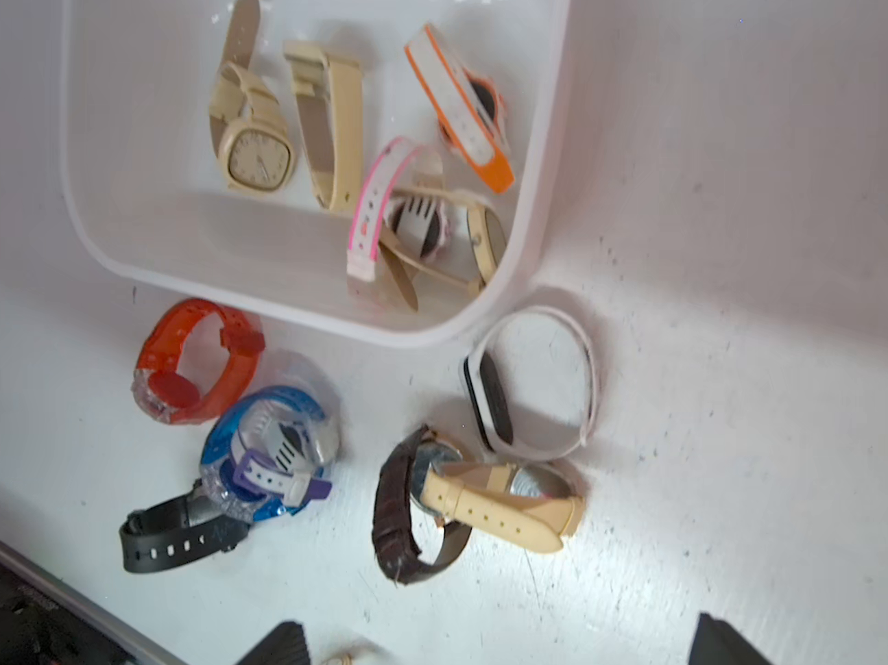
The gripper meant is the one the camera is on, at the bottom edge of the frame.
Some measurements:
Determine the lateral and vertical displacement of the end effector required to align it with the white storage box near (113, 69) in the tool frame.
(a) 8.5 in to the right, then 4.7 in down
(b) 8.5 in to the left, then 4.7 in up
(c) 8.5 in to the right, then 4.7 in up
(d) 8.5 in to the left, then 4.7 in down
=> (b) 8.5 in to the left, then 4.7 in up
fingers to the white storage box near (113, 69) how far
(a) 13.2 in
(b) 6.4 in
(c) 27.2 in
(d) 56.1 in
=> (a) 13.2 in
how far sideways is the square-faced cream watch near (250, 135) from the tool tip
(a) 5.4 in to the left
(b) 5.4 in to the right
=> (a) 5.4 in to the left
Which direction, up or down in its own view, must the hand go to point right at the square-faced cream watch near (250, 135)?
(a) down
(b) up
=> (b) up
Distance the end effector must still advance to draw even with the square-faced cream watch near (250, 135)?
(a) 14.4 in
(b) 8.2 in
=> (b) 8.2 in
